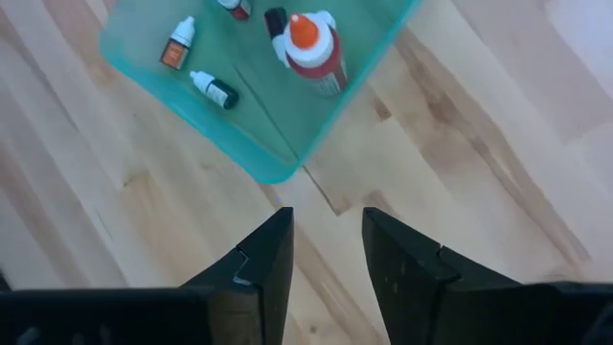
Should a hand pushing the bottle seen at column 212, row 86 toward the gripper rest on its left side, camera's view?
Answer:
Yes.
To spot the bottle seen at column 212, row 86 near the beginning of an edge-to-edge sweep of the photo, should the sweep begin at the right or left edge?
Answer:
Left.
